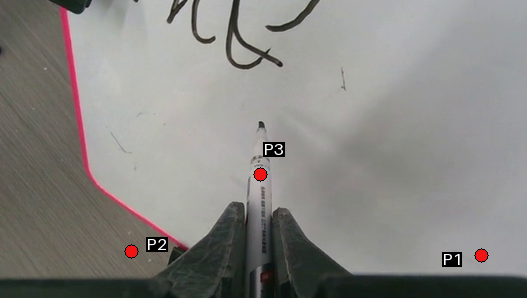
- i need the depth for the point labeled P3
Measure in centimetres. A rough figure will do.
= 15
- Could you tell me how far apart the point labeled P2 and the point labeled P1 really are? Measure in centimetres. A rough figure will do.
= 31
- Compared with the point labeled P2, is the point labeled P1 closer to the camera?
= Yes
